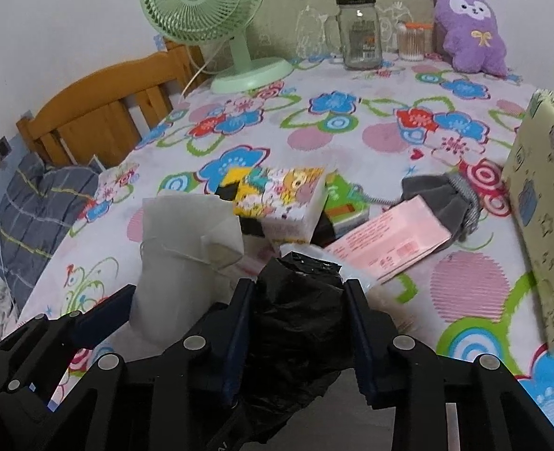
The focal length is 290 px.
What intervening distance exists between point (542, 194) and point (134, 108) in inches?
36.60

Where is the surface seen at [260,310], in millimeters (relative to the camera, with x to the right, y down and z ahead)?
(-6, 31, 105)

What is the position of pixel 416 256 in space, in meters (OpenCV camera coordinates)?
(0.082, 0.019, 0.157)

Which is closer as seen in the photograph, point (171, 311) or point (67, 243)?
point (171, 311)

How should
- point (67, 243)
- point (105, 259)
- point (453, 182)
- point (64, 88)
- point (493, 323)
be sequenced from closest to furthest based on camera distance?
point (493, 323), point (453, 182), point (105, 259), point (67, 243), point (64, 88)

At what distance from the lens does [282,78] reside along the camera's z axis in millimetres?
502

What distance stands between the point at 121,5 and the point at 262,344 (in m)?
0.854

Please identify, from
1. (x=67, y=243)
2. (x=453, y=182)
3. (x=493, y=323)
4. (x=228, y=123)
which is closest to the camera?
(x=493, y=323)

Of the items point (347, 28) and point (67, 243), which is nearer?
point (67, 243)

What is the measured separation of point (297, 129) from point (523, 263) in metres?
0.283

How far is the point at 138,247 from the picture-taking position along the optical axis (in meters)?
0.259

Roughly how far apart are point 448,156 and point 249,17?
0.379 meters

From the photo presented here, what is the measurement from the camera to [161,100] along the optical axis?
0.703m

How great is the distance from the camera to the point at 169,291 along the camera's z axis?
135mm

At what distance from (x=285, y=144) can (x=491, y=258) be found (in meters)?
0.241

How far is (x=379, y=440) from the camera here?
112 mm

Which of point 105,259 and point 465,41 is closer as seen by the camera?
point 105,259

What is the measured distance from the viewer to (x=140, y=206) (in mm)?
304

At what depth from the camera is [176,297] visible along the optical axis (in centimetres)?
13.3

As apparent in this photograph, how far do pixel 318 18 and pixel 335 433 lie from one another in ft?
2.269

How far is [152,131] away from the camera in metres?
0.465

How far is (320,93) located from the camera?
0.413m

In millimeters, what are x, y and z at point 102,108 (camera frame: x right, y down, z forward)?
(-555, -356, 741)
